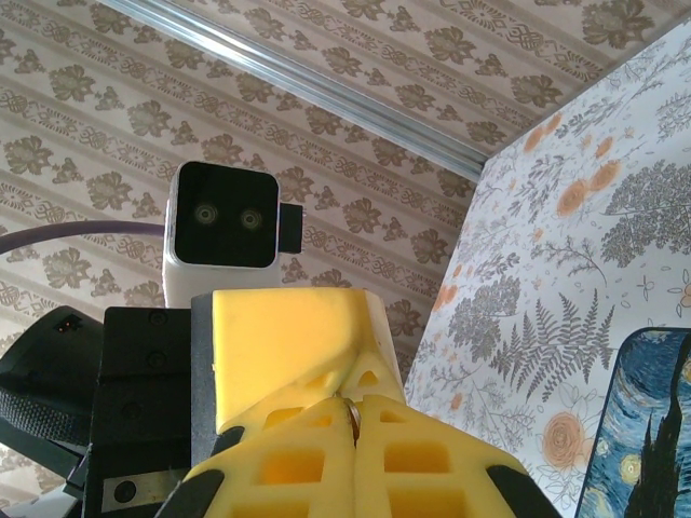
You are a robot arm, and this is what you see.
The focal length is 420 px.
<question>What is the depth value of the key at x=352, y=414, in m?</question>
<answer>0.082 m</answer>
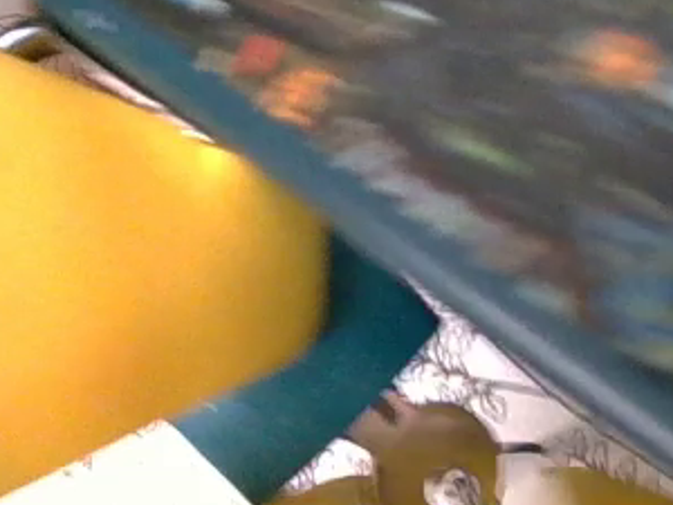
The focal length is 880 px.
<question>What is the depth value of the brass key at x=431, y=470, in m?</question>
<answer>0.093 m</answer>
